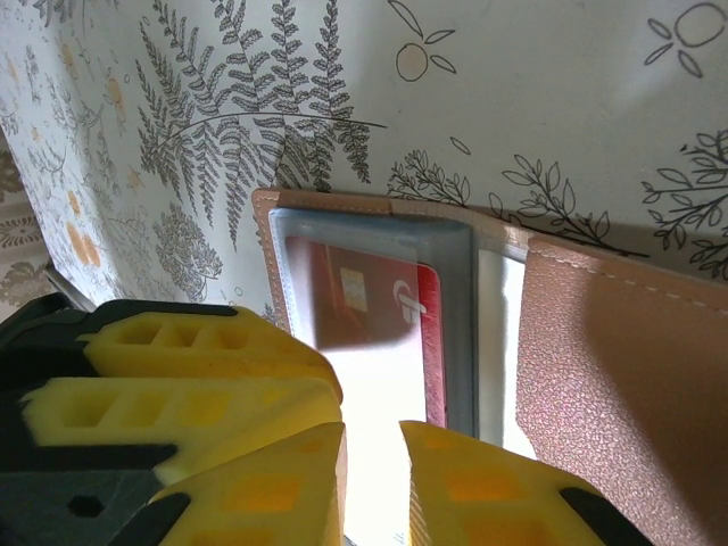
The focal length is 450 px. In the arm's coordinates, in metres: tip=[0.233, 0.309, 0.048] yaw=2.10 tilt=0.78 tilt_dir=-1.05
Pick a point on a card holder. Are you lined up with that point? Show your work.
Card holder: pixel (612, 341)
Where the gripper would land, going straight down: (447, 382)
Offset right in the image ≈ 0.032 m
Offset up in the image ≈ 0.023 m
Image right, in the arm's axes = (cos(yaw), sin(yaw)) = (cos(2.10), sin(2.10)) = (-0.505, 0.863)
Image up, in the arm's axes = (-sin(yaw), cos(yaw)) = (-0.863, -0.505)
Move = offset right × image right + offset up × image up = 0.032 × (-0.505, 0.863) + 0.023 × (-0.863, -0.505) = (-0.036, 0.016) m
Goal = tip + move = (0.233, 0.309) + (-0.036, 0.016) = (0.197, 0.325) m
Length of the move = √((-0.036)² + 0.016²) = 0.039 m
Lined up (within 0.02 m)? 0.039 ≥ 0.02, so no
